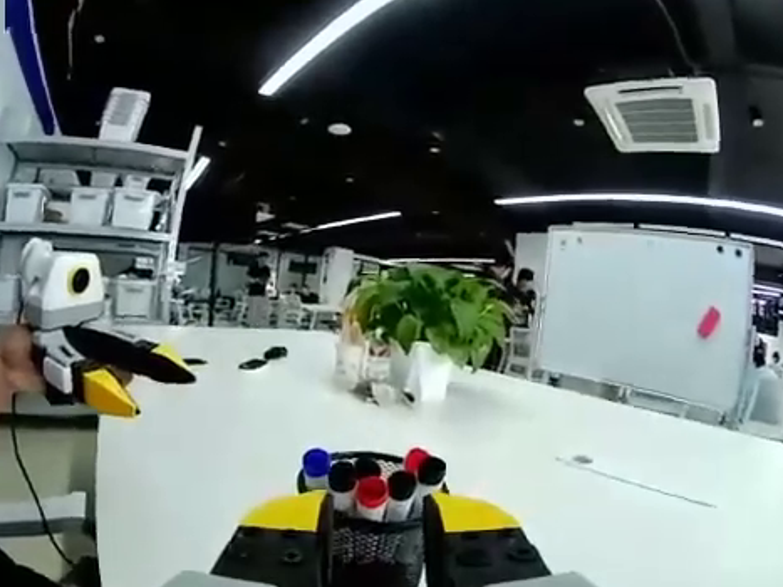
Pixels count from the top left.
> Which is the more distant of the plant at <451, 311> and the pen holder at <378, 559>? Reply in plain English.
When the plant at <451, 311> and the pen holder at <378, 559> are compared by camera distance, the farther is the plant.
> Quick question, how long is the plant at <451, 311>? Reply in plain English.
The true length of the plant at <451, 311>, not its pixel size, is 34.9 centimeters.
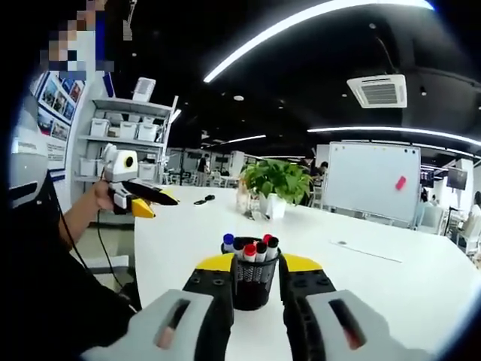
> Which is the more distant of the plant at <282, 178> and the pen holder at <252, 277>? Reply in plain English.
When the plant at <282, 178> and the pen holder at <252, 277> are compared by camera distance, the farther is the plant.
